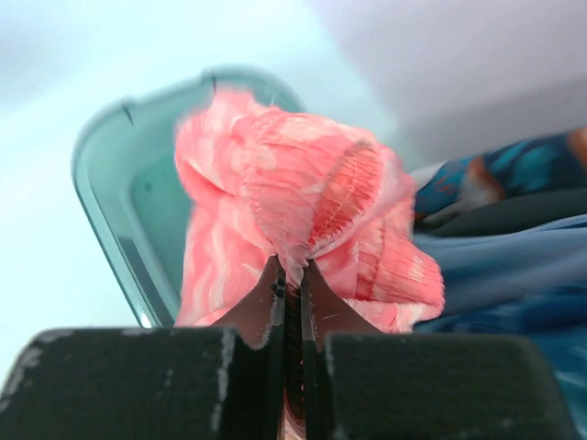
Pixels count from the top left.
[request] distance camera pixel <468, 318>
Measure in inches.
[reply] Approximately 8.1 inches.
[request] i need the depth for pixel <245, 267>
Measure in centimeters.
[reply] I'd say 14.9 centimeters.
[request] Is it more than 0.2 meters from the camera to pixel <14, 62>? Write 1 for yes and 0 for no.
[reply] 1
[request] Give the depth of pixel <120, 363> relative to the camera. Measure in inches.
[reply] 1.3 inches.
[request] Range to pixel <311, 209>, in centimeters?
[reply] Pixel <311, 209> sits about 12.5 centimeters away.
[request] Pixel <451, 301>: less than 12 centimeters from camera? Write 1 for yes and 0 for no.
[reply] 0
